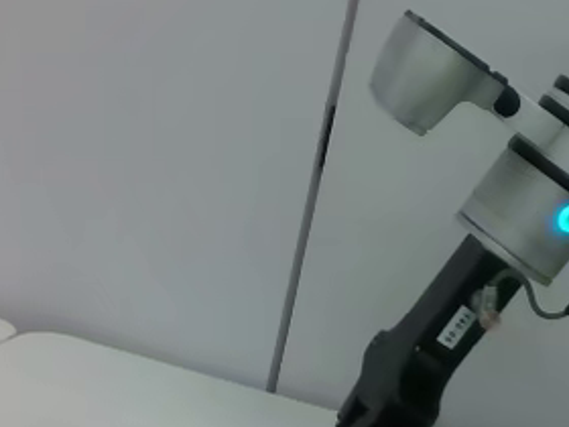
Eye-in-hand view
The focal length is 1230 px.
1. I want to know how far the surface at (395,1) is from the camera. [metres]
0.815
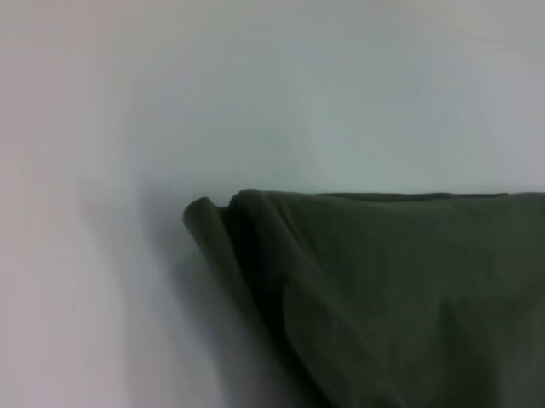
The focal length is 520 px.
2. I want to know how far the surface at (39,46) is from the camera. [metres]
0.232
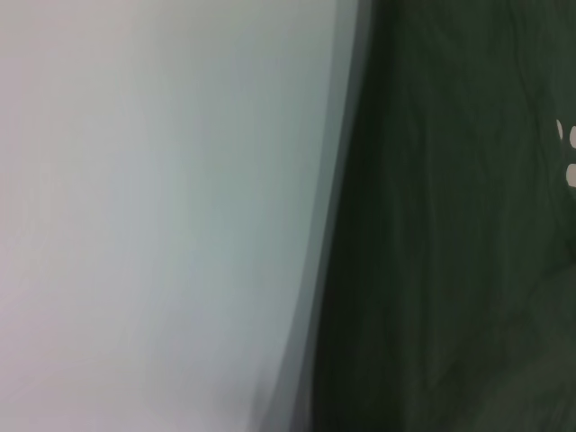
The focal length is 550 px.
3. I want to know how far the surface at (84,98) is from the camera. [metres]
0.146
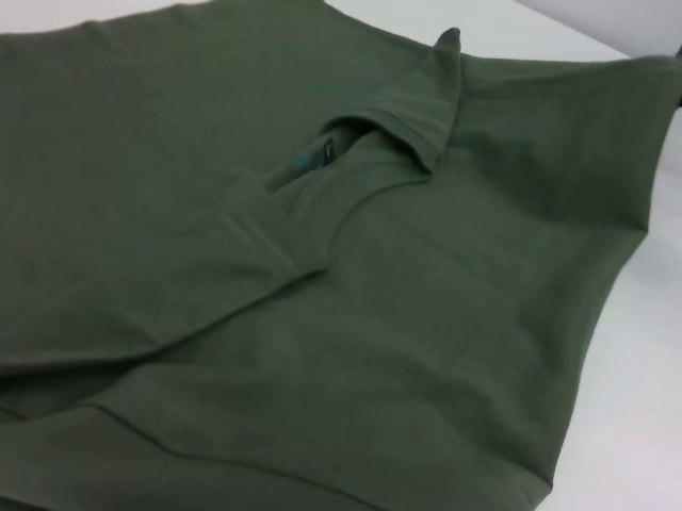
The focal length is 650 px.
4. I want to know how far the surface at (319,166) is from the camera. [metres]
0.423
